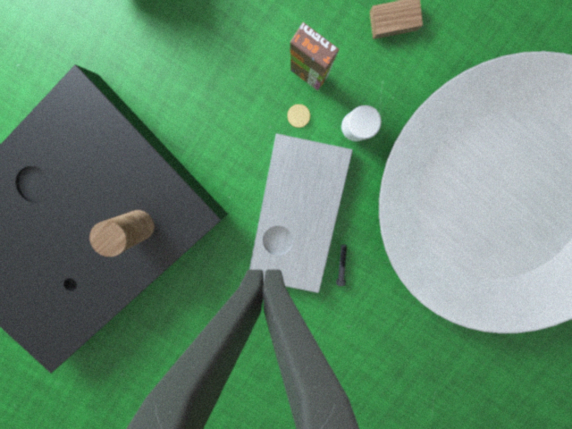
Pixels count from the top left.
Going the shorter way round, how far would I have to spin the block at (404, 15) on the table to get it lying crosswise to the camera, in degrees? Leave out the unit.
10

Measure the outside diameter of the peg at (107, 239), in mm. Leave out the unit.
25

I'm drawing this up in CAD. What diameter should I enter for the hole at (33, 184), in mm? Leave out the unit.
31

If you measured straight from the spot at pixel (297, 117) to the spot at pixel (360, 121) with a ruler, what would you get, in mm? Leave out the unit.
60

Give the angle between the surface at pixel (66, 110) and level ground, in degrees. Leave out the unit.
0

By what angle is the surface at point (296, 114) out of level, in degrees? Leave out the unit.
0

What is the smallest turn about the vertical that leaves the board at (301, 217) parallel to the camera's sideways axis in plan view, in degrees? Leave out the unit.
78

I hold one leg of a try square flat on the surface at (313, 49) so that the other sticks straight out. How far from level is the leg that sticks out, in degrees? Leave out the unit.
90

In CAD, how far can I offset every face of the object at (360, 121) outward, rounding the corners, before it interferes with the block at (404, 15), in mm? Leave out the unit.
60

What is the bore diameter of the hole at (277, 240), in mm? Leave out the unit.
28

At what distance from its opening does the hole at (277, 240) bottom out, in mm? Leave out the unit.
7

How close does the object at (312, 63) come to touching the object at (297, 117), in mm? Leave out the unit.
17

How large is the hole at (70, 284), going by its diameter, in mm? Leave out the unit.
12

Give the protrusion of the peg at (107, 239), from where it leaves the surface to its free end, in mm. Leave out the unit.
48

